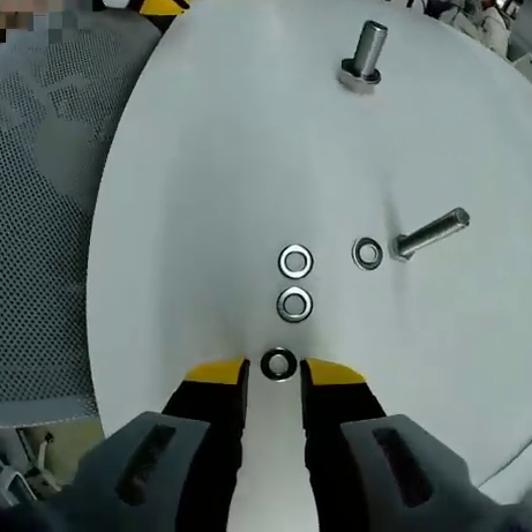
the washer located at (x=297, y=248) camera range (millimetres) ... 138
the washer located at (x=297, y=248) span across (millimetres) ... 19
